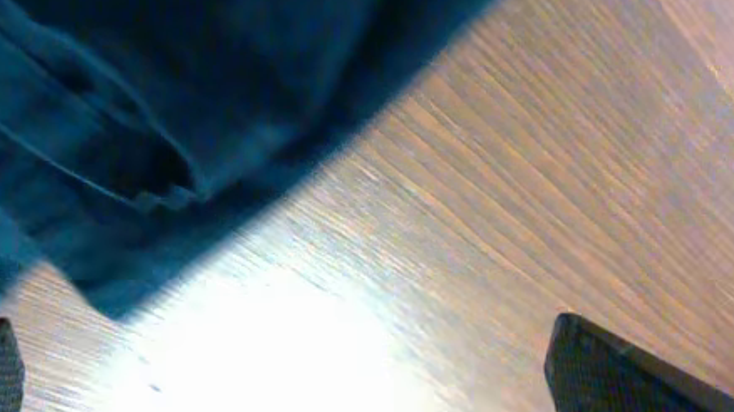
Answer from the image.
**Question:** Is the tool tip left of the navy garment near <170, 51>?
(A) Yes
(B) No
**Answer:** (B)

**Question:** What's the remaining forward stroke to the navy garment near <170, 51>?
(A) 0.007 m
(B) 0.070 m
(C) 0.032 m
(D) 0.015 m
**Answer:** (C)

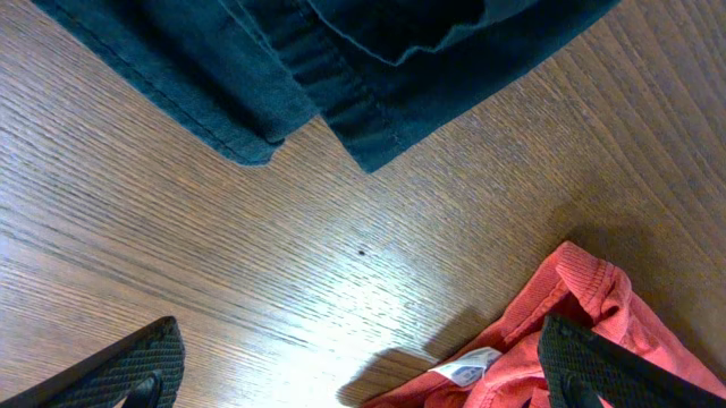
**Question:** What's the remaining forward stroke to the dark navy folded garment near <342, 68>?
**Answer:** 0.017 m

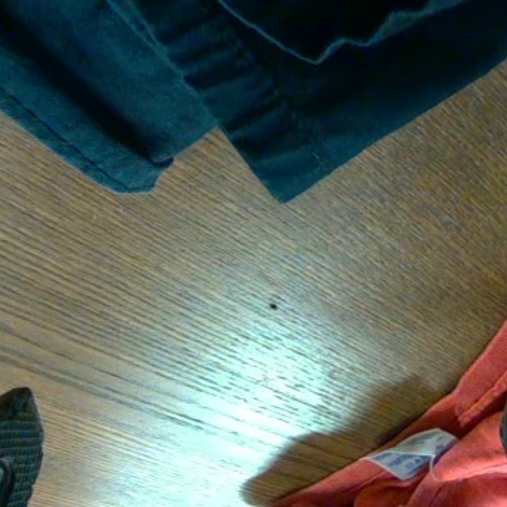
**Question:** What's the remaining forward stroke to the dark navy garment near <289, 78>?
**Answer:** 0.018 m

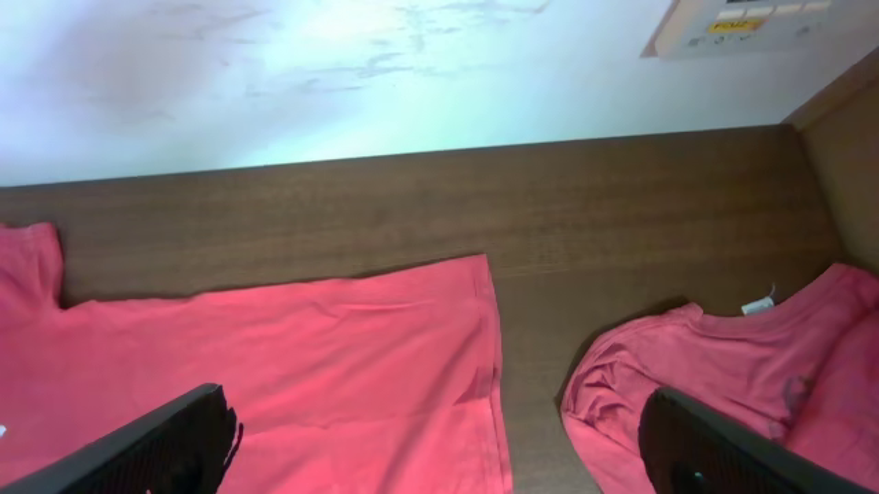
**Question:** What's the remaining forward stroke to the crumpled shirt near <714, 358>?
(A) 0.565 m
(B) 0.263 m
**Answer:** (B)

